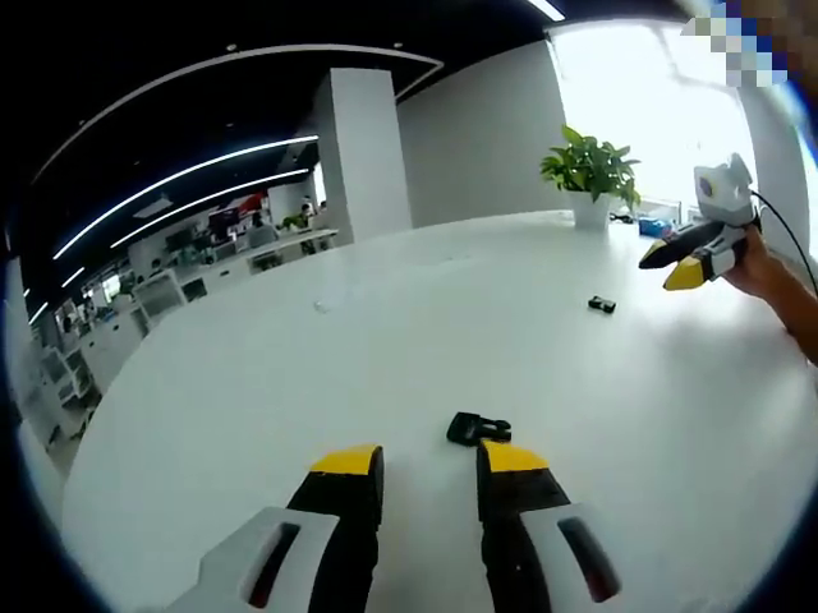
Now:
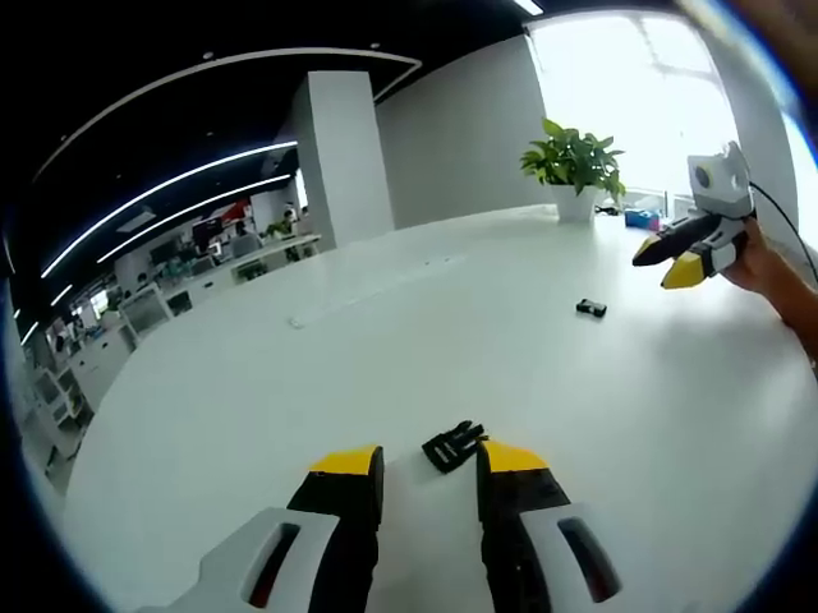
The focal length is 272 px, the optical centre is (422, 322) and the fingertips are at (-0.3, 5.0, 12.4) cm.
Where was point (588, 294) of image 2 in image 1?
[599, 293]
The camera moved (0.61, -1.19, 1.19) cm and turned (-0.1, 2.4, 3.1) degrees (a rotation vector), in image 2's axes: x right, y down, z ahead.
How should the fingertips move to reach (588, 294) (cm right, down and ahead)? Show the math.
Same point in image 1: (599, 293)
Lens distortion: noticeable, but triangulation still works here
Corrected for the turn = (599, 293) rotated by (0.1, -2.4, -3.1) degrees = (581, 284)
Shift in y = 284 − 294 = -10 px
Pixels from centre = 284 − 322 = -38 px
Depth = (focal length × move down − pixels from centre × move ahead) ÷ shift = (272 × (-1.19) − (-38) × 1.19) ÷ (-10) = (-323.68 − (-45.22)) ÷ (-10) = -278.46 ÷ (-10) = 27.8 cm
Right of the camera ≈ 19.7 cm
Down from the camera ≈ -3.3 cm
From the fingertips = (right, down, depth) − fingertips = (19.7, -3.3, 27.8) − (-0.3, 5.0, 12.4) = (20.0, -8.3, 15.4) cm
Between the fingers? no
